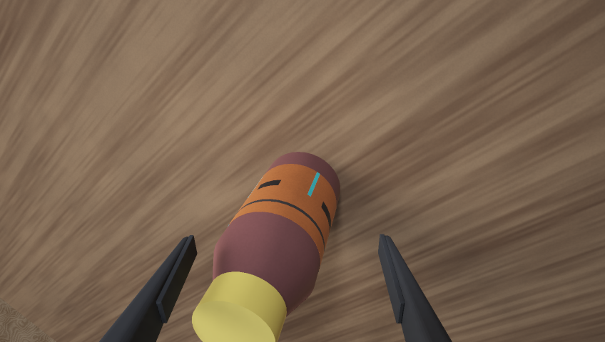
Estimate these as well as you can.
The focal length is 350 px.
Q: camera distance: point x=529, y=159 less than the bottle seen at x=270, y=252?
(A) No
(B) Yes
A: A
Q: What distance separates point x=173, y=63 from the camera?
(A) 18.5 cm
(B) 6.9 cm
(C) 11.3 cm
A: A
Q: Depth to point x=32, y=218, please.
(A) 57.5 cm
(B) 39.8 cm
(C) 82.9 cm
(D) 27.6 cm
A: D
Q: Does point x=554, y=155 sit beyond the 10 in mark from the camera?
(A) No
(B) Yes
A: A
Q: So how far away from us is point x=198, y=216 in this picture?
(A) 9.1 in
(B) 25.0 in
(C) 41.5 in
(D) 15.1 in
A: A
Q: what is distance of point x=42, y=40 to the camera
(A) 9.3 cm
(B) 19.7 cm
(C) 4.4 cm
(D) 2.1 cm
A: B
